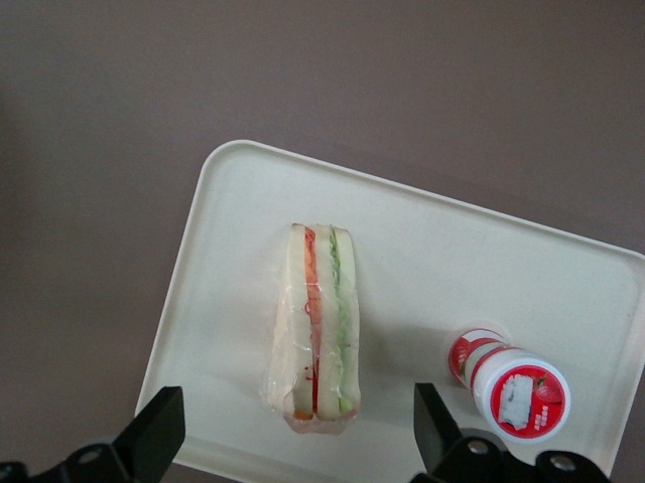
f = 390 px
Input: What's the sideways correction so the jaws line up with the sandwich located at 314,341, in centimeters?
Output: right by 0.6 cm
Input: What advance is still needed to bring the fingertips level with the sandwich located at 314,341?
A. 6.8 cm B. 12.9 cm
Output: A. 6.8 cm
